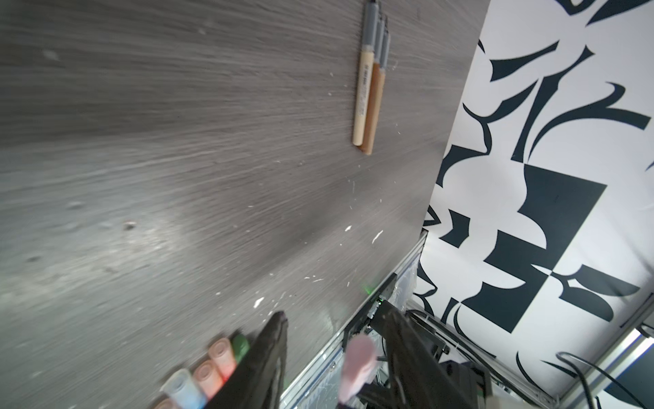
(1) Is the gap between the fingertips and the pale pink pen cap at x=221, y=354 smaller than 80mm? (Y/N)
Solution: N
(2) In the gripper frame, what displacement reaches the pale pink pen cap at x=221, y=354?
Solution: 91mm left / 104mm down / 50mm forward
